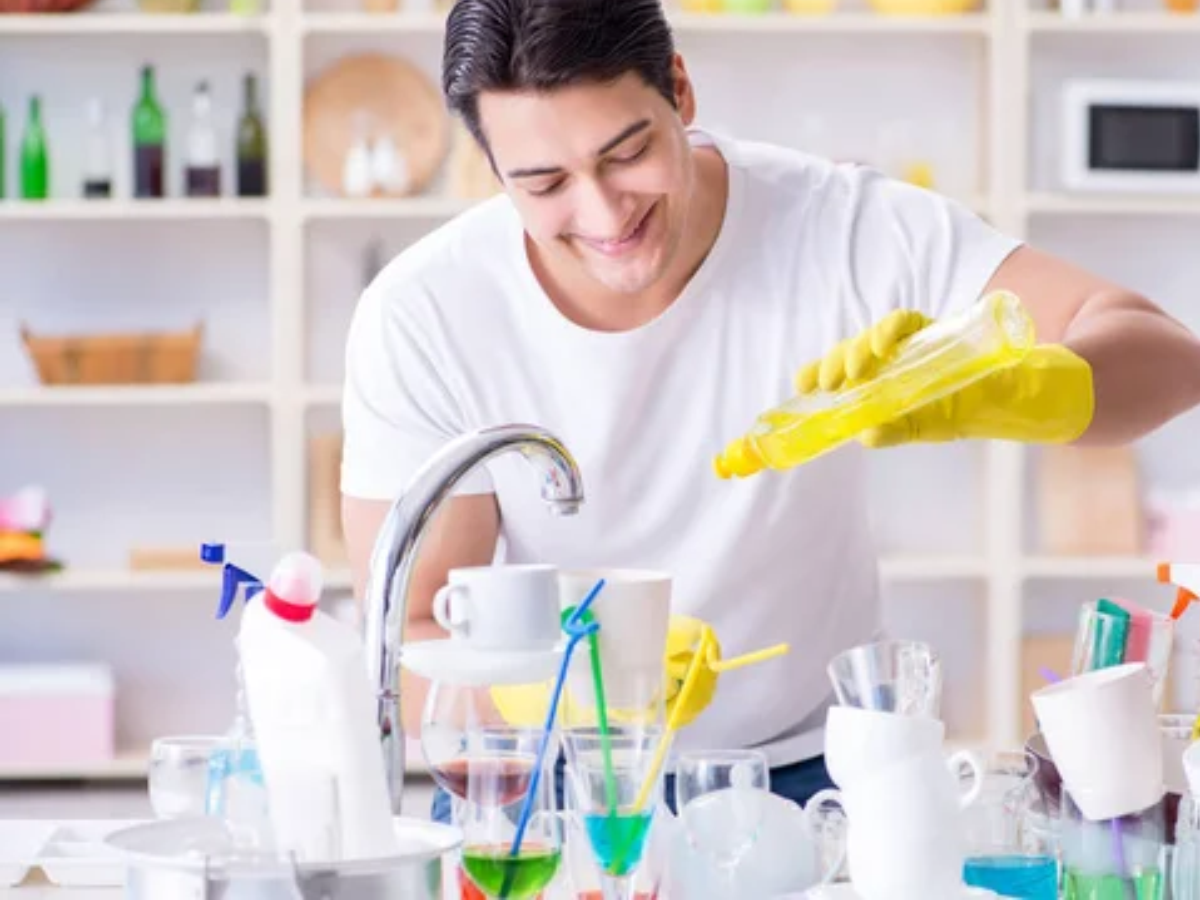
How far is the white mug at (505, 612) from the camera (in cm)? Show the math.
Opposite edges: (434, 607), (559, 607)
Physical size ≈ 11.5 cm
Size in the image = 559 - 434 = 125 px
Focal length ≈ 3260 px
Depth = focal length × physical size / size in the image = 3260 × 11.5 / 125 = 299.9 cm
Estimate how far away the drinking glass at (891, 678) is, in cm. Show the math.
Opposite edges: (827, 671), (940, 679)
Physical size ≈ 10.7 cm
Size in the image = √((940 - 827)² + (679 - 671)²) = 113 px
Depth = focal length × physical size / size in the image = 3260 × 10.7 / 113 = 308.7 cm
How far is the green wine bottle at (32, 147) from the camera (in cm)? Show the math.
Opposite edges: (34, 95), (34, 200)
Physical size ≈ 24.4 cm
Size in the image = 200 - 95 = 105 px
Depth = focal length × physical size / size in the image = 3260 × 24.4 / 105 = 757.6 cm
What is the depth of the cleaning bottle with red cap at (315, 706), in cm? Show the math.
Opposite edges: (284, 555), (346, 860)
Physical size ≈ 24.6 cm
Size in the image = √((346 - 284)² + (860 - 555)²) = 311 px
Depth = focal length × physical size / size in the image = 3260 × 24.6 / 311 = 257.9 cm
